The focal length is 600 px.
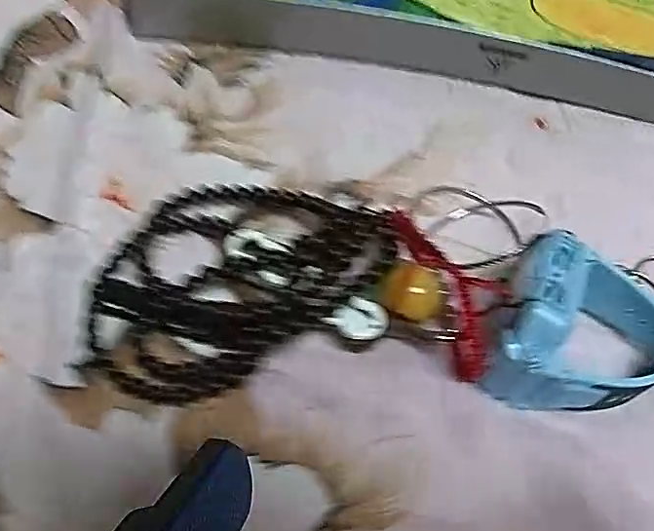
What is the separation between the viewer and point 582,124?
26.4 cm

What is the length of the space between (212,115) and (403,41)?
0.093 metres

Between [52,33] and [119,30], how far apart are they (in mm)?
39

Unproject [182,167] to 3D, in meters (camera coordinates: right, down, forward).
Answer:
(-0.055, -0.036, 0.217)

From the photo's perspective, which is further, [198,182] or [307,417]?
[198,182]

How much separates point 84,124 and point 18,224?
0.170 ft

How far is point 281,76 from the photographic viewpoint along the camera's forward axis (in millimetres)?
259

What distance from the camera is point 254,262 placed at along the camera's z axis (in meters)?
0.185

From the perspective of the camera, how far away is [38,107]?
219mm

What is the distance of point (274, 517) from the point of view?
0.476 ft

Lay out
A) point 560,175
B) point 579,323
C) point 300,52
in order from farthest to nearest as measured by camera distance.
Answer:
point 300,52 > point 560,175 > point 579,323

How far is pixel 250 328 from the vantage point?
173 millimetres

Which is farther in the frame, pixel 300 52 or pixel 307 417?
pixel 300 52

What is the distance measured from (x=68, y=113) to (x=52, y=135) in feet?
0.037

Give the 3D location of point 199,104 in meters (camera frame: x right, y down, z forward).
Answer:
(-0.056, -0.065, 0.240)

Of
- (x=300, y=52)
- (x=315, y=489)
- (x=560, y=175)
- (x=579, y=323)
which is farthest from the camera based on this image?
(x=300, y=52)

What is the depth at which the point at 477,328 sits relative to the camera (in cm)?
16.5

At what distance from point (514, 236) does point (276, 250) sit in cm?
9.0

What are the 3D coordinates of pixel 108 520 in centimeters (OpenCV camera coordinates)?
(-6.1, 6.4, 14.0)

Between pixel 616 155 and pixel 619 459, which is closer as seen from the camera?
pixel 619 459

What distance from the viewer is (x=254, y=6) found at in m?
0.252

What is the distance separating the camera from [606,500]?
0.498 ft
